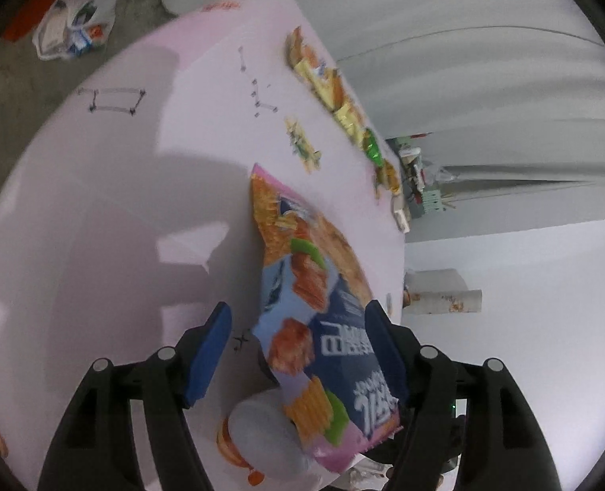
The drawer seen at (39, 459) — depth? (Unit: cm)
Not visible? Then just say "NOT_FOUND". NOT_FOUND
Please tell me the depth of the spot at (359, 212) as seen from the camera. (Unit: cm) 33.5
